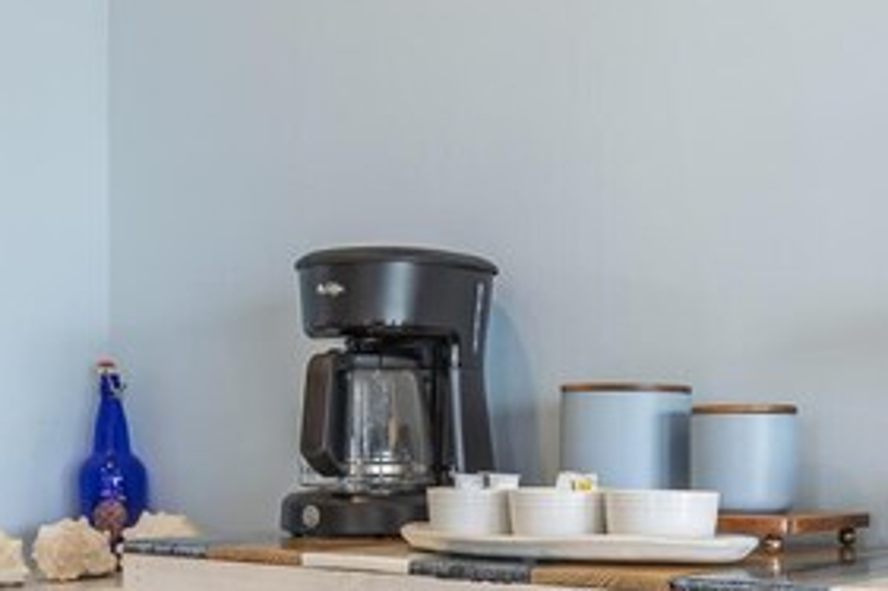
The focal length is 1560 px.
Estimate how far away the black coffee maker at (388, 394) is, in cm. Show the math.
Endpoints: (384, 246), (384, 540)
True size ~ 33.0 cm
Size in the image = 540 - 246 = 294 px
Depth = focal length * true size / size in the image = 1560 * 33.0 / 294 = 175.1 cm
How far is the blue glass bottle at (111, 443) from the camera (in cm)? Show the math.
Endpoints: (112, 363), (112, 546)
True size ~ 27.0 cm
Size in the image = 546 - 363 = 183 px
Depth = focal length * true size / size in the image = 1560 * 27.0 / 183 = 230.2 cm
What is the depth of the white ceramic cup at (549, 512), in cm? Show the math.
Endpoints: (508, 512), (602, 512)
True size ~ 8.6 cm
Size in the image = 602 - 508 = 94 px
Depth = focal length * true size / size in the image = 1560 * 8.6 / 94 = 142.7 cm
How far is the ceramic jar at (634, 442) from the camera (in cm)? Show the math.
Endpoints: (559, 435), (690, 435)
True size ~ 13.4 cm
Size in the image = 690 - 559 = 131 px
Depth = focal length * true size / size in the image = 1560 * 13.4 / 131 = 159.6 cm
